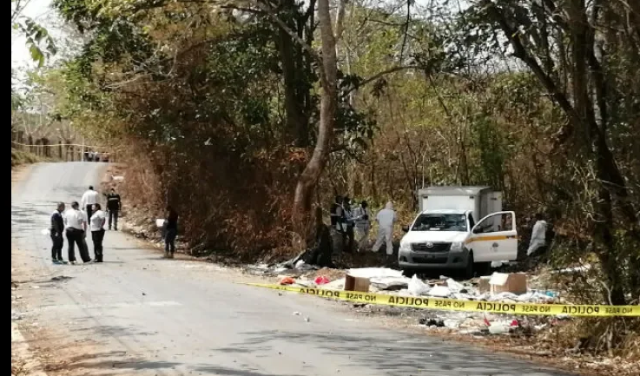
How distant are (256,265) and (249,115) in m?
4.59

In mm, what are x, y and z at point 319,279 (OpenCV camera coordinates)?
(-20, 2161, 20379)

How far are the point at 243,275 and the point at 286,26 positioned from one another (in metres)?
7.05

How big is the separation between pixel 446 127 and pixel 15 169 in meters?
30.8

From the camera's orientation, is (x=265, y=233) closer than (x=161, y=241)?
Yes

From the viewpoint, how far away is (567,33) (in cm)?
1333

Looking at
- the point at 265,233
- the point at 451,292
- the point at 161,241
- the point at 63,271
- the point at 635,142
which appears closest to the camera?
the point at 635,142

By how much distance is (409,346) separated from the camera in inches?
480

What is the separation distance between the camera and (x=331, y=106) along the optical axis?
2390cm

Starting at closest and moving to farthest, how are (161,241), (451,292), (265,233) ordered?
1. (451,292)
2. (265,233)
3. (161,241)

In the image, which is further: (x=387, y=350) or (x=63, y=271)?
(x=63, y=271)

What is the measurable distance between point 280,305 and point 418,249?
6.49 m

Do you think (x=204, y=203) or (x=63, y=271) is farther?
(x=204, y=203)

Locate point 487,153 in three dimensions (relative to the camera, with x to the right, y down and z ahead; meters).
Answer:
(6.46, -1.34, 33.03)

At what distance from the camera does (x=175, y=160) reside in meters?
29.3

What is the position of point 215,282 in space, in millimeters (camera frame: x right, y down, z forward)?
(-2422, 2200, 20021)

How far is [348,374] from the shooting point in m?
9.90

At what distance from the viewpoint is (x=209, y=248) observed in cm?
2849

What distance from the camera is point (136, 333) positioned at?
12.9 metres

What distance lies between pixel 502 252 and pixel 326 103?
6.29 meters

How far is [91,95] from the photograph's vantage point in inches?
1093

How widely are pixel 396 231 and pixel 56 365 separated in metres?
21.9

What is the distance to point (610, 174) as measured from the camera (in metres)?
12.2
